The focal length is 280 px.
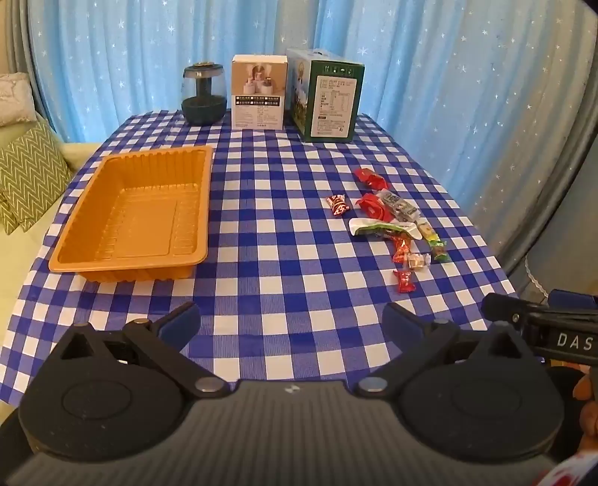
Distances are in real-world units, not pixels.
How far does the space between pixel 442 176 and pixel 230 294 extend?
3.257 feet

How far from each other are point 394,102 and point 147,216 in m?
0.886

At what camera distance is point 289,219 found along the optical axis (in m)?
0.444

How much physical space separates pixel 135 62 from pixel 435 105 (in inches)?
45.25

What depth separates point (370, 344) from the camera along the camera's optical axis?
300 mm

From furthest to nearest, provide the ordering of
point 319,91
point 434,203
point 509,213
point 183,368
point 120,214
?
point 509,213, point 319,91, point 434,203, point 120,214, point 183,368

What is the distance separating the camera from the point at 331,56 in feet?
1.878

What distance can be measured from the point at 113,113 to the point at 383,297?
128.9 centimetres

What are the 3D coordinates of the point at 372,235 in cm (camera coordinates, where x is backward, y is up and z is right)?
(-43.3, 0.2, 12.7)

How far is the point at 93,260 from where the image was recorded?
340mm

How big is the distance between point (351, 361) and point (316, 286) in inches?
4.32

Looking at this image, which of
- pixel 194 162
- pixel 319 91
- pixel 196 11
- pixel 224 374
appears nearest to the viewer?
pixel 224 374

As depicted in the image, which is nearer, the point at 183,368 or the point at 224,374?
the point at 183,368

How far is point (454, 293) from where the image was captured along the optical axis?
0.360m

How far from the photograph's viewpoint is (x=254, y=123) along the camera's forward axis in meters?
0.670

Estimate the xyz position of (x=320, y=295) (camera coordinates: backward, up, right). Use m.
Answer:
(-0.346, -0.074, 0.035)

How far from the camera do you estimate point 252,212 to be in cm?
44.8

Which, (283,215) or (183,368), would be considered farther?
(283,215)

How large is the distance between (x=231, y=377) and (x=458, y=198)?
1210 millimetres

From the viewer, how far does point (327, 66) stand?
1.694 feet

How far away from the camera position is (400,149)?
0.670 metres

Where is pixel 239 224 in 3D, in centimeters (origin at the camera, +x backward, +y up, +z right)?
(-42.6, 1.9, -8.0)

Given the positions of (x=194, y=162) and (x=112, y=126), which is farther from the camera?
(x=112, y=126)
